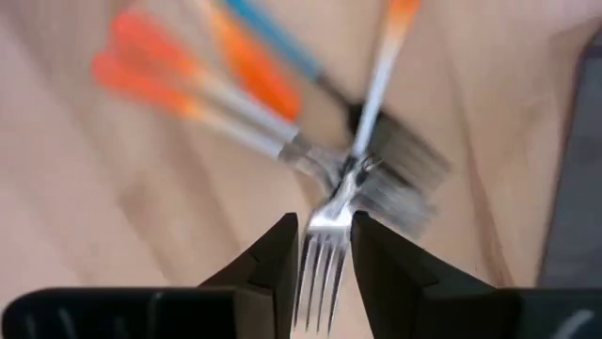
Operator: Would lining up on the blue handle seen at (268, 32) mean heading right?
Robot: No.
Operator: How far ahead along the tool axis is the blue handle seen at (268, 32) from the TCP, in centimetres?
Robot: Approximately 5.6 centimetres.
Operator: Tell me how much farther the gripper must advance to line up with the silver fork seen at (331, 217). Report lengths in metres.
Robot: Approximately 0.049 metres.
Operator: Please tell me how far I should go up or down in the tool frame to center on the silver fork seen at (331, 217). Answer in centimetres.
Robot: 2.5 centimetres down.
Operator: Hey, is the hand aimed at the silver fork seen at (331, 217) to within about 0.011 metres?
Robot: No.
